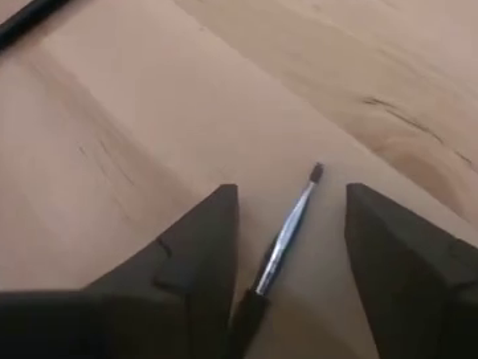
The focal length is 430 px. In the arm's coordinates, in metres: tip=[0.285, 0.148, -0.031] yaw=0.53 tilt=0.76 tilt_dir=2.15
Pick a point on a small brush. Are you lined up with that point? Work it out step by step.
Small brush: at (284, 235)
Going straight down, the gripper lands at: (297, 203)
Gap right in the image ≈ -0.004 m
Gap up in the image ≈ -0.011 m
Image right, in the arm's axes = (cos(yaw), sin(yaw)) = (cos(0.53), sin(0.53)) = (0.863, 0.506)
Image up, in the arm's axes = (-sin(yaw), cos(yaw)) = (-0.506, 0.863)
Move = gap right × image right + gap up × image up = -0.004 × (0.863, 0.506) + (-0.011) × (-0.506, 0.863) = (0.002, -0.012) m
New position = tip + move = (0.285, 0.148) + (0.002, -0.012) = (0.287, 0.136) m
Distance to move = √(0.002² + (-0.012)²) = 0.012 m
Lined up (within 0.02 m)? 0.012 < 0.02, so yes
